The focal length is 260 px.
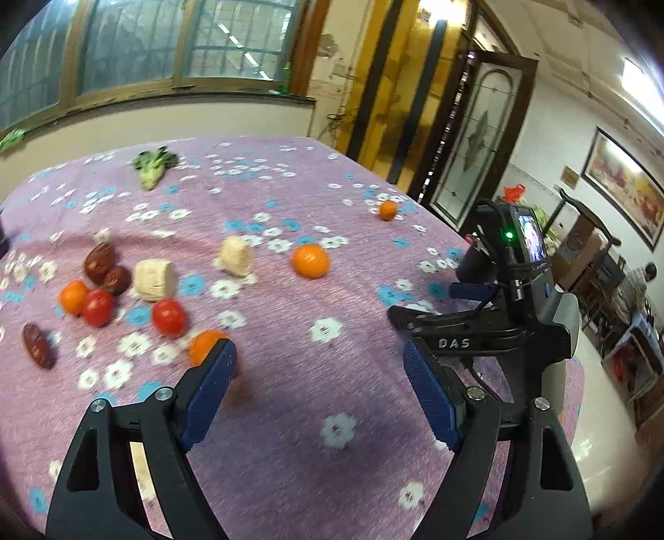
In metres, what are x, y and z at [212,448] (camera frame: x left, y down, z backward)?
(0.064, 0.105, -0.117)

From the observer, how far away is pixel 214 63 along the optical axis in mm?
988

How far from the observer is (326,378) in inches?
6.82

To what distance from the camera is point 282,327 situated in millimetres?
200

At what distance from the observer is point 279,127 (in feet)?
4.145

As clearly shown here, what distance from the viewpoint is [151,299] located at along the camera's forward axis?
172 mm

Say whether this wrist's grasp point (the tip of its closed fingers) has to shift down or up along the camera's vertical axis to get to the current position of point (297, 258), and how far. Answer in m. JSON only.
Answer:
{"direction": "up", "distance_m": 0.048}

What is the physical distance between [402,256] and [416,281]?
0.048m

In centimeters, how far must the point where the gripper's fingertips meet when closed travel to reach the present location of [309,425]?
6.5

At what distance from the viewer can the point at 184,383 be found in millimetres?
76

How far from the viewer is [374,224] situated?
373 mm

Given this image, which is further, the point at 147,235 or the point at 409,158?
the point at 409,158

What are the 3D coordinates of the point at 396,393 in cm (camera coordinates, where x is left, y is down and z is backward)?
(-5.8, 9.1, -17.1)

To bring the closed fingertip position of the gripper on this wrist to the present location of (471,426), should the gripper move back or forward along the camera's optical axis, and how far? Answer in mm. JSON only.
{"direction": "back", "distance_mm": 75}

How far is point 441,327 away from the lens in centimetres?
16.9

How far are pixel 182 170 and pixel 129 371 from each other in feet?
1.261

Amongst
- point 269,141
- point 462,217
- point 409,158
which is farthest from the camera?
point 462,217

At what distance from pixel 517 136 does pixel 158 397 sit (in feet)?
7.429

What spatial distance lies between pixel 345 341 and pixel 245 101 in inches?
52.60

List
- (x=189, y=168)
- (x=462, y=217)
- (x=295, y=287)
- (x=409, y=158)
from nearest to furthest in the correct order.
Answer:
(x=295, y=287) → (x=189, y=168) → (x=409, y=158) → (x=462, y=217)

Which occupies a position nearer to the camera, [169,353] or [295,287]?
[169,353]

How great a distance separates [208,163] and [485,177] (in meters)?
2.111

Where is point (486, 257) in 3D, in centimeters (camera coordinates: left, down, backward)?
(-20.6, -1.9, -26.8)

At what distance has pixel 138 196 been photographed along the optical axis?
0.303 metres

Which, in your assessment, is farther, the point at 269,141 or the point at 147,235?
the point at 269,141

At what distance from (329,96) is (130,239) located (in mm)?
1480

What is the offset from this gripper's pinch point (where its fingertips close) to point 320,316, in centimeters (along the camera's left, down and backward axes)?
(-0.1, 0.2, -8.5)
